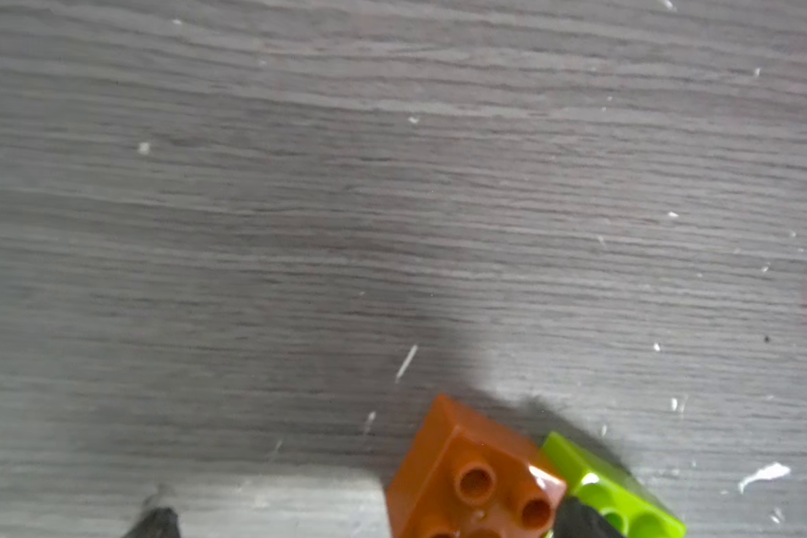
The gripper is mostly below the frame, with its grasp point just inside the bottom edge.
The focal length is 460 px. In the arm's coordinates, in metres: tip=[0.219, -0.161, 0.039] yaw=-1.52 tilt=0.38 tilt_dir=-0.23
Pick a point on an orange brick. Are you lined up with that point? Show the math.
Orange brick: pixel (471, 495)
Where the gripper would land: (351, 470)
Error right in the image ≈ 0.024 m
Error up in the image ≈ 0.005 m (measured parallel to the ground, though from here the point appears below the landing spot)
Image right, in the arm's axes = (cos(yaw), sin(yaw)) = (cos(-1.52), sin(-1.52)) = (0.051, -0.999)
Image up, in the arm's axes = (-sin(yaw), cos(yaw)) = (0.999, 0.051)
Move = error right × image right + error up × image up = 0.024 × (0.051, -0.999) + 0.005 × (0.999, 0.051) = (0.006, -0.024) m
Goal = tip + move = (0.219, -0.161) + (0.006, -0.024) = (0.225, -0.185) m
Length of the move = √(0.006² + (-0.024)²) = 0.025 m
Lined up (within 0.02 m)? 0.025 ≥ 0.02, so no
